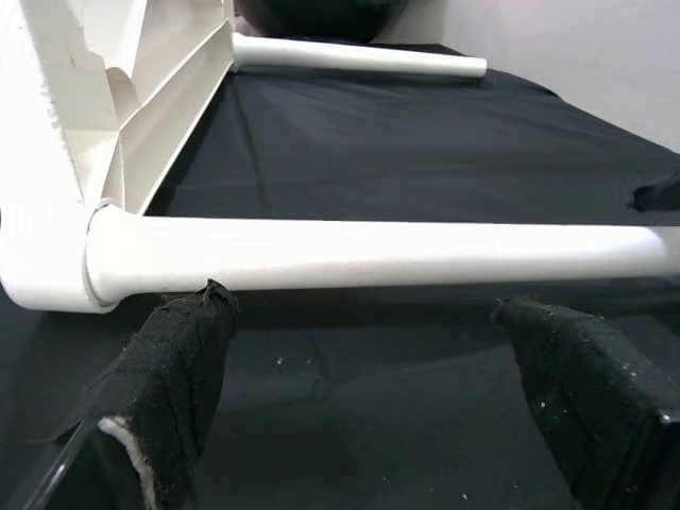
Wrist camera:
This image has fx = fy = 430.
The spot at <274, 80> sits 56.4 cm from the camera.
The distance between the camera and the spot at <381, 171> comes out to 35.9 cm.
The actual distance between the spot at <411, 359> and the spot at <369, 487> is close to 5.8 cm.
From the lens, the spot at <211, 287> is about 10.3 cm away.
